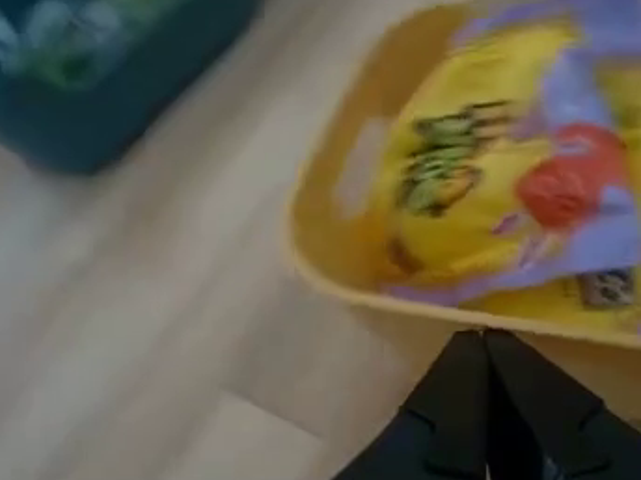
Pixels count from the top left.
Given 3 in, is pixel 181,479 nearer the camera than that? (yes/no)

no

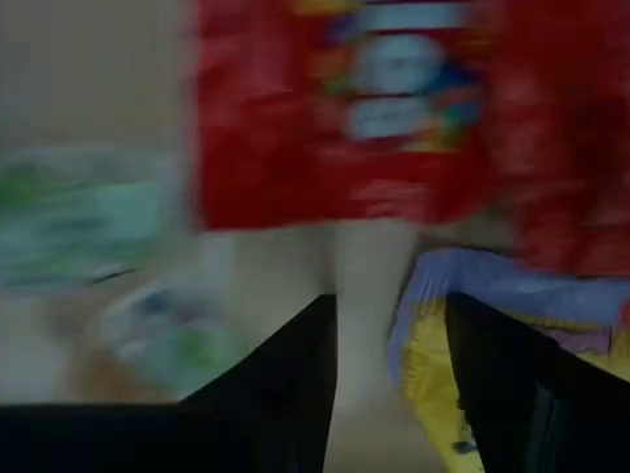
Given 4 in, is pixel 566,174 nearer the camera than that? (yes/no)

yes

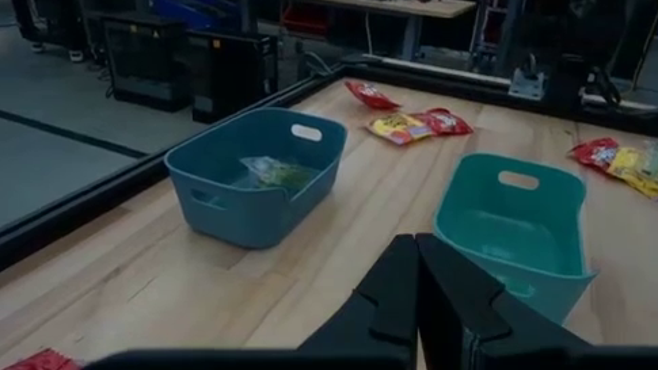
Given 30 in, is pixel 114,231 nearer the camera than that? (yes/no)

yes

